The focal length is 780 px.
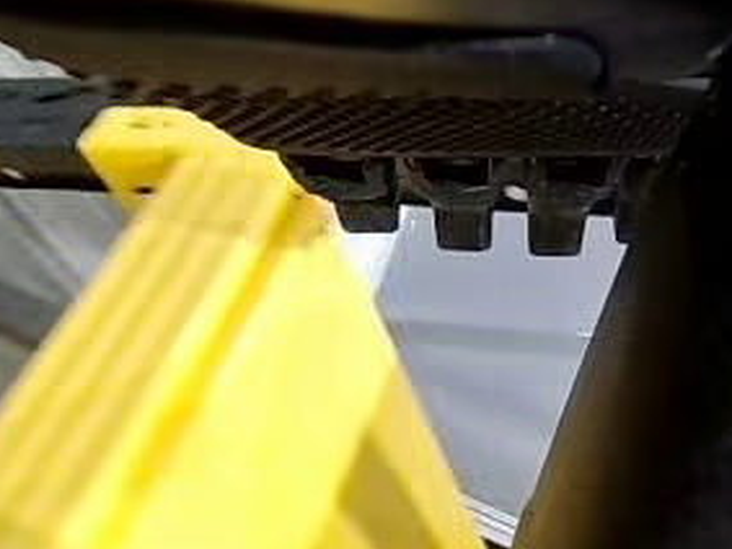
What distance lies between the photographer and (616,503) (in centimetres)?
6.7

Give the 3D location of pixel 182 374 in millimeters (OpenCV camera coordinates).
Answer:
(-57, 33, 271)

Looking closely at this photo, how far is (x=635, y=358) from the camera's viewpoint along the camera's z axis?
0.07 m

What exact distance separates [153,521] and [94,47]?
212 millimetres

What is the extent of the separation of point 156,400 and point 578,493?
20.7 cm

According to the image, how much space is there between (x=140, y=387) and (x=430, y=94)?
8.50 inches

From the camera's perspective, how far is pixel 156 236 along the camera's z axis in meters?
0.31

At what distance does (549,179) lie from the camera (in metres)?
0.12

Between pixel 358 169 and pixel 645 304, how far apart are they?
9.4 centimetres

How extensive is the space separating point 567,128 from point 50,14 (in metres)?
0.05

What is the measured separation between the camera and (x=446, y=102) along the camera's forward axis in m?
0.08

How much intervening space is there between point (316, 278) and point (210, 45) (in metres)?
0.26

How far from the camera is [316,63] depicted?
0.217ft

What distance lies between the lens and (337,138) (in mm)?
102

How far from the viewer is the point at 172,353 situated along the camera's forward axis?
272 mm

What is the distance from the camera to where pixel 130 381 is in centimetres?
26.8

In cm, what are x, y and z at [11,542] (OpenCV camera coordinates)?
(-9.6, 7.5, 24.2)

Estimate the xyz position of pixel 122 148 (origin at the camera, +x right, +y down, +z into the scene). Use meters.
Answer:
(-0.095, -0.050, 0.345)
